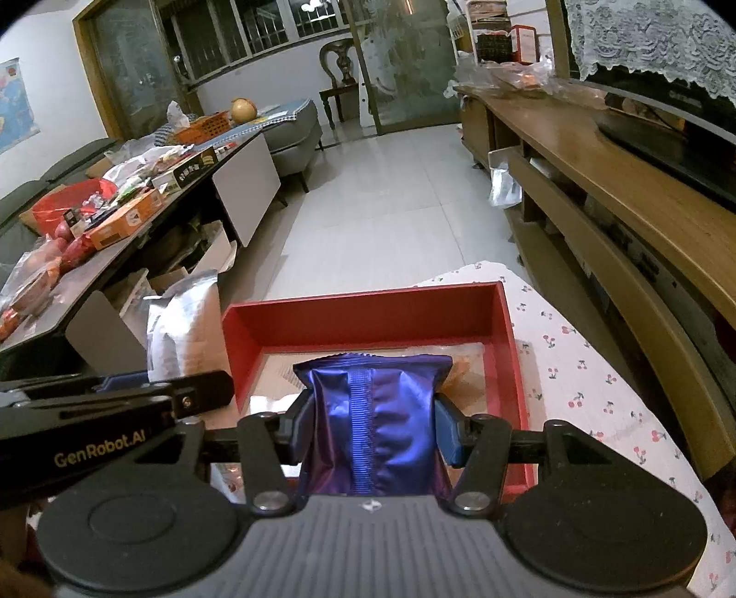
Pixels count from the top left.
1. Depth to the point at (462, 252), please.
I'd estimate 94.9 centimetres.
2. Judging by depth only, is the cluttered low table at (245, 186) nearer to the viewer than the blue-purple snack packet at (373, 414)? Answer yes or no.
no
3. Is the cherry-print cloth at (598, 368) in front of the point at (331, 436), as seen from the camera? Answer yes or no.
no
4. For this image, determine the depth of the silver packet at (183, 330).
Somewhere near 14.5 centimetres.
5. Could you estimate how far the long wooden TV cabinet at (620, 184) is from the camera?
The long wooden TV cabinet at (620, 184) sits about 29.7 centimetres away.
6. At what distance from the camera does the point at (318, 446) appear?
That's 12.6 centimetres.
